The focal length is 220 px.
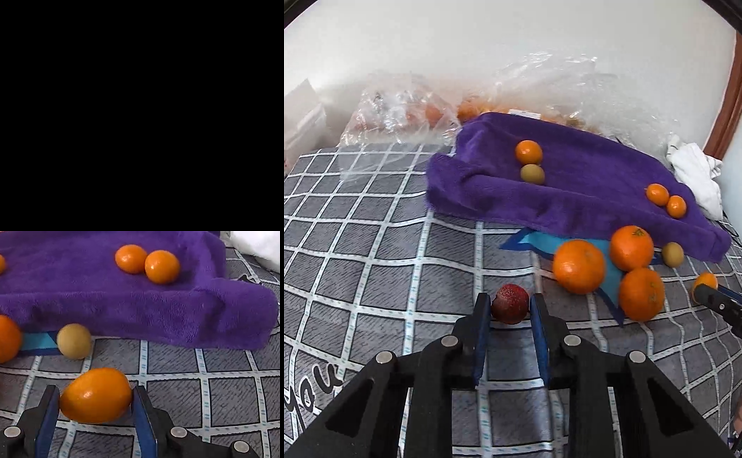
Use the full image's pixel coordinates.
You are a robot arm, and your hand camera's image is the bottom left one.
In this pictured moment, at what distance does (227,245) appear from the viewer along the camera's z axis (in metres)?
0.272

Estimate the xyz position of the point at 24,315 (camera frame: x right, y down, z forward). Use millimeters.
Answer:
(-98, -25, 165)

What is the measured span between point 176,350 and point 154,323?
2.7 centimetres

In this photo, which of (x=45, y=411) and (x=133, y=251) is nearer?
(x=45, y=411)

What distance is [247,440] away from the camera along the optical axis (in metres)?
0.116

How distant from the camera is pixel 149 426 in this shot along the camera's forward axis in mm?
85

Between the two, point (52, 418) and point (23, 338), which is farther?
point (23, 338)

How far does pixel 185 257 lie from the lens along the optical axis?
0.236 meters

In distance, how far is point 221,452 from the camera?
0.251 feet

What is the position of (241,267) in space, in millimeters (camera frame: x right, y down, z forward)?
(124, -87, 225)

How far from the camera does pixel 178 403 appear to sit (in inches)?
5.37

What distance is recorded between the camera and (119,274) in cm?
22.1

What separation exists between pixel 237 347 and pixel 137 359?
0.080 m

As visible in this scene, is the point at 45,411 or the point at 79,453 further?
the point at 79,453

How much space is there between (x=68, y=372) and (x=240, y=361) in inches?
5.18

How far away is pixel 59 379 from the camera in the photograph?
0.492 ft

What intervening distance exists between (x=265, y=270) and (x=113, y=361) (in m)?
0.226
